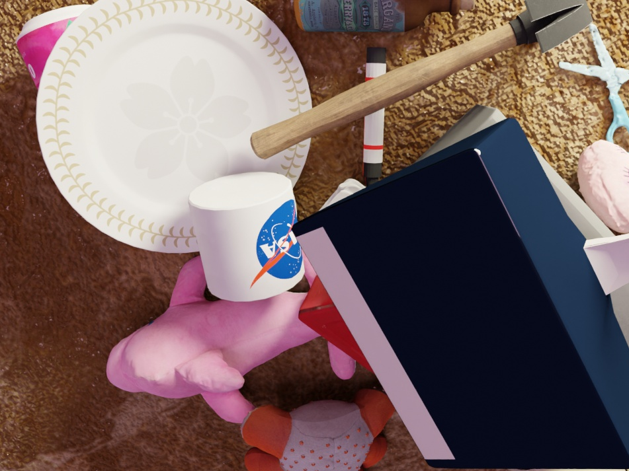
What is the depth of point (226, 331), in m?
0.543
